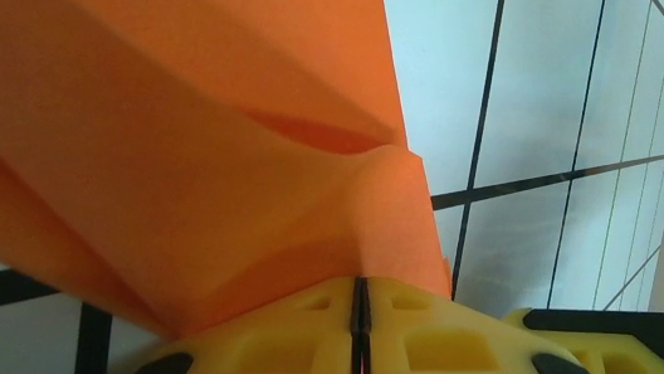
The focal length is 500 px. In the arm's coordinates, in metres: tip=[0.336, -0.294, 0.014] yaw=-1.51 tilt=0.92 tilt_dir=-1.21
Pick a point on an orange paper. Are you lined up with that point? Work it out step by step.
Orange paper: at (207, 64)
Where the gripper would land if it went straight down: (335, 287)
Gap right in the image ≈ -0.026 m
Gap up in the image ≈ 0.046 m
Image right, in the arm's axes = (cos(yaw), sin(yaw)) = (cos(-1.51), sin(-1.51)) = (0.061, -0.998)
Image up, in the arm's axes = (-sin(yaw), cos(yaw)) = (0.998, 0.061)
Move = gap right × image right + gap up × image up = -0.026 × (0.061, -0.998) + 0.046 × (0.998, 0.061) = (0.044, 0.029) m
Target = tip + move = (0.336, -0.294) + (0.044, 0.029) = (0.380, -0.265) m
Length of the move = √(0.044² + 0.029²) = 0.053 m
Lined up (within 0.02 m)? 0.053 ≥ 0.02, so no
